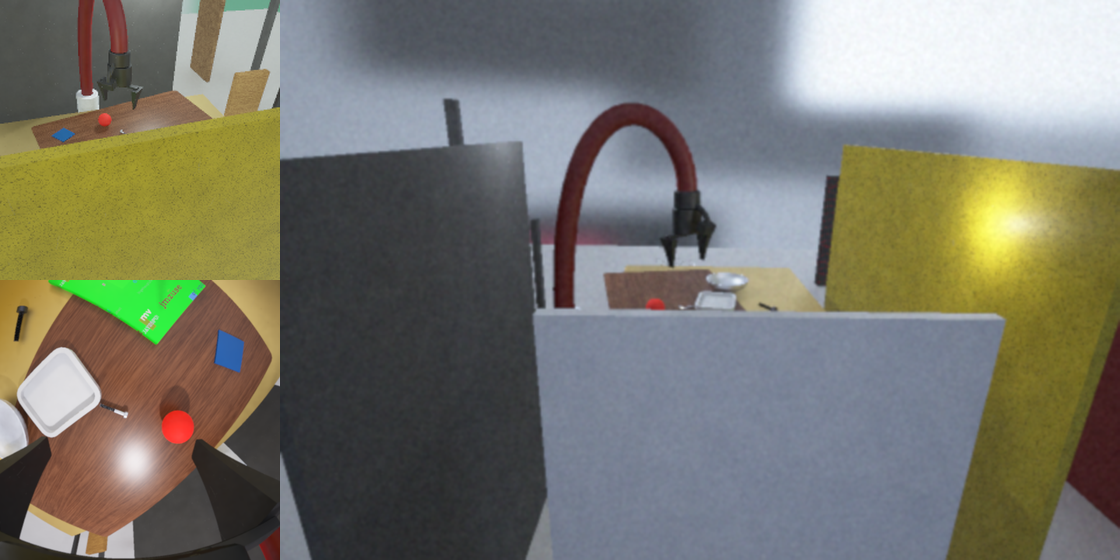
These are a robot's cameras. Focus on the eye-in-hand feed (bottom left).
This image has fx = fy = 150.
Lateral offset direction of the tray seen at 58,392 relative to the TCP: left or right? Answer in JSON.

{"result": "left"}

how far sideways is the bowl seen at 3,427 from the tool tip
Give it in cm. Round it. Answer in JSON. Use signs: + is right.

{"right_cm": -23}

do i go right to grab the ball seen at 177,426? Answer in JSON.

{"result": true}

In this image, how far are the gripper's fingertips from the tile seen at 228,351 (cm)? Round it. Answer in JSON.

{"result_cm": 23}

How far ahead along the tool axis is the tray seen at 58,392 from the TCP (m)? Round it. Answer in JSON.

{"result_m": 0.13}

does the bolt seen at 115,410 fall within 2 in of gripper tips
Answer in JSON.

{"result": false}

